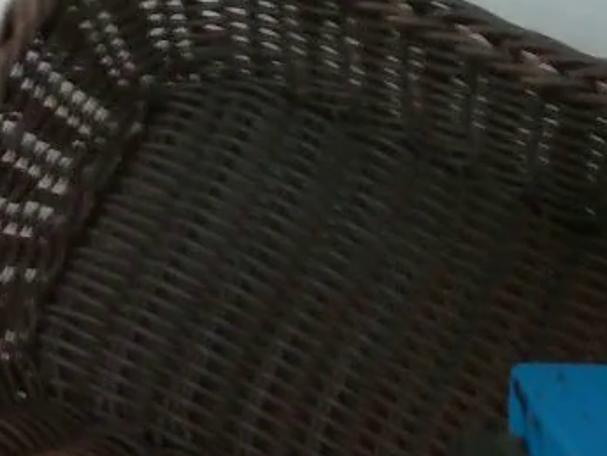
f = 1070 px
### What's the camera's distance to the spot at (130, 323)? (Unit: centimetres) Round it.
about 35 centimetres

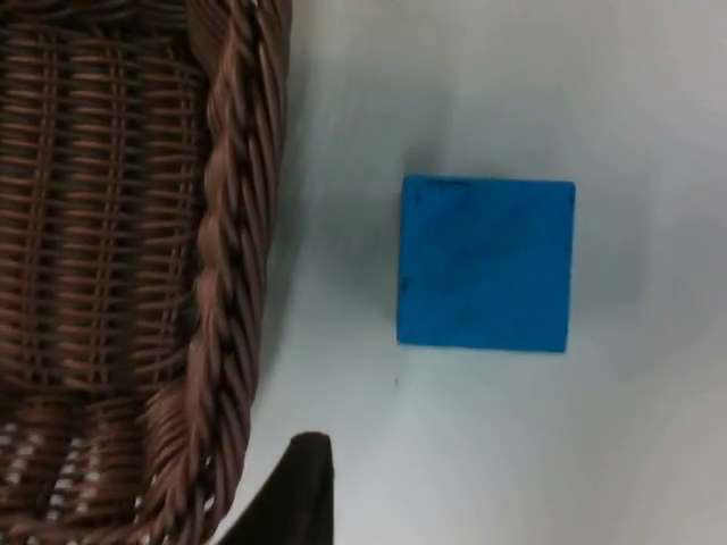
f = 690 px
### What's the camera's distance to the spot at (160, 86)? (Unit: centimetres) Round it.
about 24 centimetres

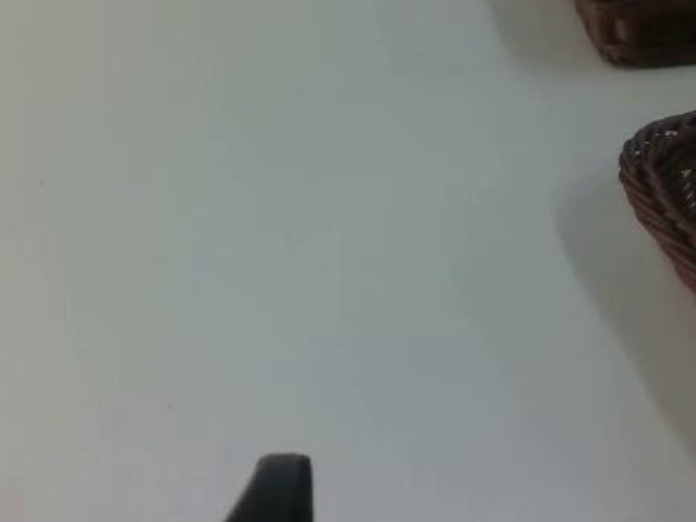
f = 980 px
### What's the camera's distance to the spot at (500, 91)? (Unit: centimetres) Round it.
about 59 centimetres

